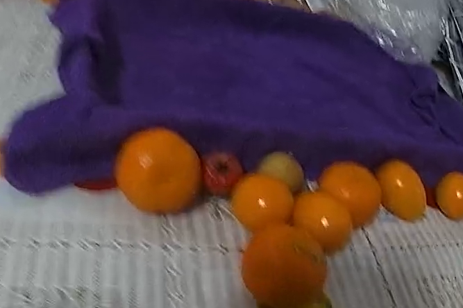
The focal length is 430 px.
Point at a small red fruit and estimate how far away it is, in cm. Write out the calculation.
Location: (222, 170)
Opposite edges: (223, 152), (223, 195)
Size in pixels = 195 − 152 = 43 px
Real size ≈ 2.3 cm
Distance from the camera = focal length × real size ÷ size in pixels = 430 × 2.3 ÷ 43 = 23.0 cm
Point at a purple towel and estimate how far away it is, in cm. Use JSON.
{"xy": [249, 80], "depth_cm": 32.5}
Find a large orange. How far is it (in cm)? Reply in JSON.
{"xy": [350, 183], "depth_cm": 22.8}
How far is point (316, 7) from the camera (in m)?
0.424
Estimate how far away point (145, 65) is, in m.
0.314
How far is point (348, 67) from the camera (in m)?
0.384
